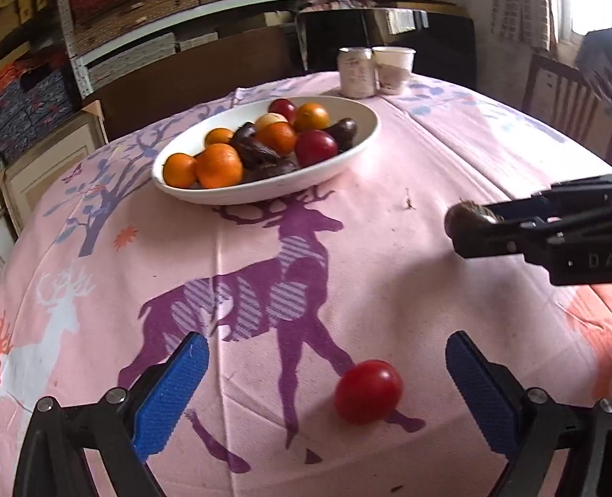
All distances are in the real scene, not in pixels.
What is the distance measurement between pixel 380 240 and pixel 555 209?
0.411 feet

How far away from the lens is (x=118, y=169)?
0.397 meters

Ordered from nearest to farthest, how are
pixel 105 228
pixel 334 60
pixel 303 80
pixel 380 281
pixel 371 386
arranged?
pixel 371 386 → pixel 380 281 → pixel 105 228 → pixel 303 80 → pixel 334 60

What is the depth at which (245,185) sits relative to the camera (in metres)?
0.209

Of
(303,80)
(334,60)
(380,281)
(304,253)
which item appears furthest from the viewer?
(334,60)

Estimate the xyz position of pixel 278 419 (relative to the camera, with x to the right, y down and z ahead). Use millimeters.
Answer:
(-15, 84, 125)

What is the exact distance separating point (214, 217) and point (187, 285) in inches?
2.95

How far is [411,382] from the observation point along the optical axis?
0.417 feet

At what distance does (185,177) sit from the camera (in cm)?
24.3

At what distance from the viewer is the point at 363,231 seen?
21.0 cm

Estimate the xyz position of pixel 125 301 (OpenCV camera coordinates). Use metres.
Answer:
(-0.142, 0.040, 0.195)

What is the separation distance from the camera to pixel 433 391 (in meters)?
0.121

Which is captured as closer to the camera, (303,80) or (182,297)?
(182,297)

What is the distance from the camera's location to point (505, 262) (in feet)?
0.548

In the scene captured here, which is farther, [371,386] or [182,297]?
[182,297]

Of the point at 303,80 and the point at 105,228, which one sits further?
the point at 303,80

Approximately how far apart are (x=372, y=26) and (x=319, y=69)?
313 mm

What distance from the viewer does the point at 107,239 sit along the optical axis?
25.9cm

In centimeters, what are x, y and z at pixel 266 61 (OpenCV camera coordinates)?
(-17.3, -76.4, 101.1)

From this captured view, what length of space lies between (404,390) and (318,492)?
65mm

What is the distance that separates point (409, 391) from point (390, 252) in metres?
0.096

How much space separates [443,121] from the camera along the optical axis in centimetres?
33.7

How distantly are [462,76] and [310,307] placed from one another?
5.190 ft
